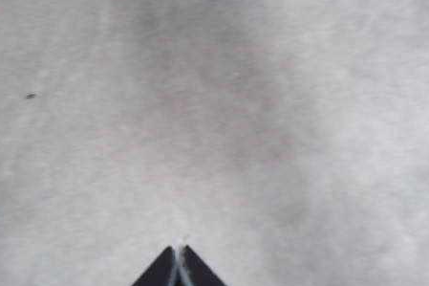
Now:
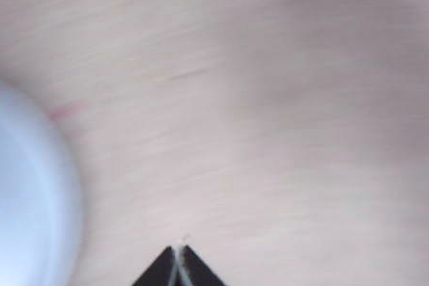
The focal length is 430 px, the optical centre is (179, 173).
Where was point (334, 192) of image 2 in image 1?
[175, 204]
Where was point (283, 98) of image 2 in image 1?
[120, 117]
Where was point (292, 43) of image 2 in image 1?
[124, 65]
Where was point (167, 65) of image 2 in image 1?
out of view
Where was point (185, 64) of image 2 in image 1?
[17, 86]
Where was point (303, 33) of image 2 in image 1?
[133, 56]
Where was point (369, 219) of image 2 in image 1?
[207, 225]
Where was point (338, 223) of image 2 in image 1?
[181, 232]
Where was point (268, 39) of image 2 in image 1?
[101, 61]
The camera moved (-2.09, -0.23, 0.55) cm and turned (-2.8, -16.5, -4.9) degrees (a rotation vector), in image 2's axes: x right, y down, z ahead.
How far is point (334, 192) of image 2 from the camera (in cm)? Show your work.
Same point in image 1: (175, 204)
Lens distortion: small
With the camera's turn undone = (175, 204) rotated by (2.8, 16.5, 4.9) degrees = (300, 189)
Disparity in x = 300 - 334 = -34 px
Pixels from centre = 300 - 179 = 121 px
Depth = (focal length · move right - pixels from centre · move ahead) / disparity = (430 · (-2.09) - 121 · 0.55) / (-34) = (-898.7 - 66.55) / (-34) = -965.25 / (-34) = 28.4 cm
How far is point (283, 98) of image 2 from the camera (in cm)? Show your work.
Same point in image 1: (120, 117)
Lens distortion: small
With the camera's turn undone = (120, 117) rotated by (2.8, 16.5, 4.9) degrees = (251, 96)
Disparity in x = 251 - 283 = -32 px
Pixels from centre = 251 - 179 = 72 px
Depth = (focal length · move right - pixels from centre · move ahead) / disparity = (430 · (-2.09) - 72 · 0.55) / (-32) = (-898.7 - 39.6) / (-32) = -938.3 / (-32) = 29.3 cm
